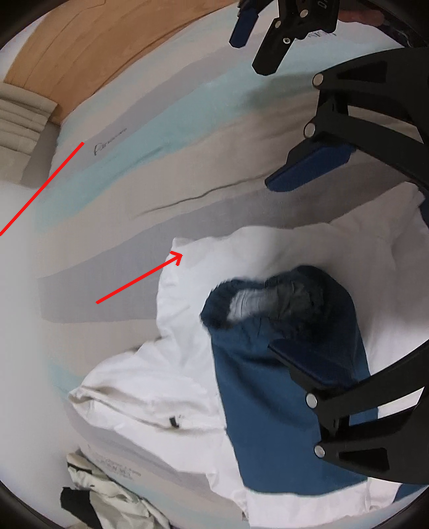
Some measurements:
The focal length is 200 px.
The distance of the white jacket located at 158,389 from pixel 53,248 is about 53.5cm.
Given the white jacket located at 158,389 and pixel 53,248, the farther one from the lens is pixel 53,248.
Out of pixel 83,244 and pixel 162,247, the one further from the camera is pixel 83,244.
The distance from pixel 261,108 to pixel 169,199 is 18.3cm.
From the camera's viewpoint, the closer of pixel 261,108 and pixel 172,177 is pixel 261,108.
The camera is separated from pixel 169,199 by 27.0cm.
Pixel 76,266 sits 39.5cm from the camera.
